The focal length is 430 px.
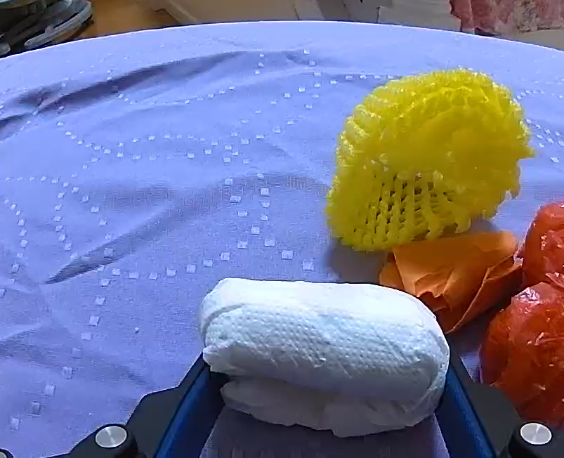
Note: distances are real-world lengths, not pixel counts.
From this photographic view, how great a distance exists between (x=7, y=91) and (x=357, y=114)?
0.276m

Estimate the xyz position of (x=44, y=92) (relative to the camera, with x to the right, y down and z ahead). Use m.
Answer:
(-0.161, -0.092, 0.248)

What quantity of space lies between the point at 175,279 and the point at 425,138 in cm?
9.8

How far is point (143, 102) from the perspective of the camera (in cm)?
23.5

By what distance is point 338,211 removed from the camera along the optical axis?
0.146 metres

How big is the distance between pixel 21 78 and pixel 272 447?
1.051 feet

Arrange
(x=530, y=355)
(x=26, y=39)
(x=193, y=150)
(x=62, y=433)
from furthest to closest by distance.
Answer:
(x=26, y=39) → (x=193, y=150) → (x=62, y=433) → (x=530, y=355)

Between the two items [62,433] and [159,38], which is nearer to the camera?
[62,433]

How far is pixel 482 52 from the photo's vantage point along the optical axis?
26.5 cm

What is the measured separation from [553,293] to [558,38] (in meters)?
1.090

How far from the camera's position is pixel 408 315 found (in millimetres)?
97

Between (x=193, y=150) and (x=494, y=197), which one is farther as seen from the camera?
(x=193, y=150)

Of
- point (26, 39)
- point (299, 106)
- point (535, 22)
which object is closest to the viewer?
point (299, 106)

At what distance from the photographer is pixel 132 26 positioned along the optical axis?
1.882 metres

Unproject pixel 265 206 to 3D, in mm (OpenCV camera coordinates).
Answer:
(-7, -9, 175)

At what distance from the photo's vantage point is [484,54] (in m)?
0.263

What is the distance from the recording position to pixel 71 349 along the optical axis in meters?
0.135

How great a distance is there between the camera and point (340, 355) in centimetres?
9.2

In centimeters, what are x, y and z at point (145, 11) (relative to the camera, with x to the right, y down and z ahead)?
(-74.8, -115.1, 200.7)

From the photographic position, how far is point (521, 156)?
0.114 metres

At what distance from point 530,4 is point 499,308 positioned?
86.9cm

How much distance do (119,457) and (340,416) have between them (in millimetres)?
56

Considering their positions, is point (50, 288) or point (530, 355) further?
point (50, 288)
